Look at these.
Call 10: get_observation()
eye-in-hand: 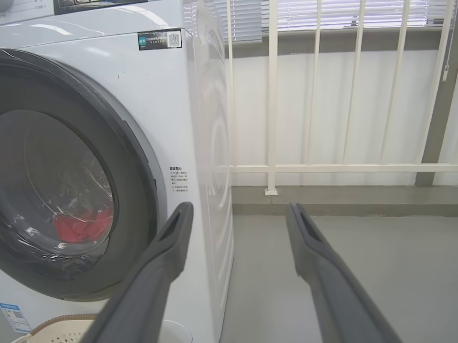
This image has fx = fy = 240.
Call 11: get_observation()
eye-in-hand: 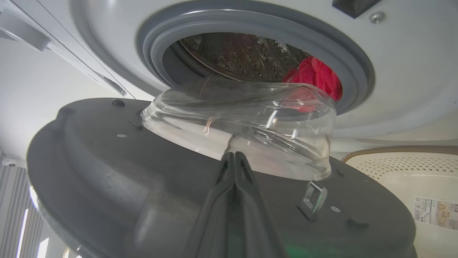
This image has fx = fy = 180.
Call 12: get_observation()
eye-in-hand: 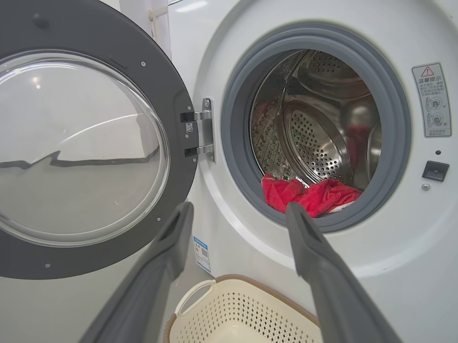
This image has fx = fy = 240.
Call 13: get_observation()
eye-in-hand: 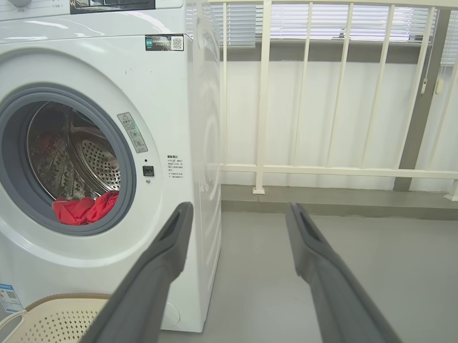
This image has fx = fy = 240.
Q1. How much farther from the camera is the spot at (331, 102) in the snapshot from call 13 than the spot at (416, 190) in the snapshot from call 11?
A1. 3.2 feet

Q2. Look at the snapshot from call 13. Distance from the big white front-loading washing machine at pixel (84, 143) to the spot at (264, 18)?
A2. 3.2 feet

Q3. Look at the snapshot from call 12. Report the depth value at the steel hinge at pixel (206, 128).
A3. 1.7 feet

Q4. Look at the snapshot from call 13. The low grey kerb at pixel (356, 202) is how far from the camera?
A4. 4.2 feet

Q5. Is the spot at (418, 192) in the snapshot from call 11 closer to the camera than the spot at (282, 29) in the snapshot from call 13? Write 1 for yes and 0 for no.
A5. 1

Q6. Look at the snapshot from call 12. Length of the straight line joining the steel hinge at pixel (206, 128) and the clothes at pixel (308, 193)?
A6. 0.8 feet

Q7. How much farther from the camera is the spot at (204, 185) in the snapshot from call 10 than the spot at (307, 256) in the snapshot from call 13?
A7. 1.2 feet

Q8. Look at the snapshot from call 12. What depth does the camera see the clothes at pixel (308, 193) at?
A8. 1.5 feet

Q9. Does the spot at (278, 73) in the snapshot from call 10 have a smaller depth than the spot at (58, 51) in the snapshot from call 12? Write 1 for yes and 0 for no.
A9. 0

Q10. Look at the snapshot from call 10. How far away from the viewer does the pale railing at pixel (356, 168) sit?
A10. 4.1 feet

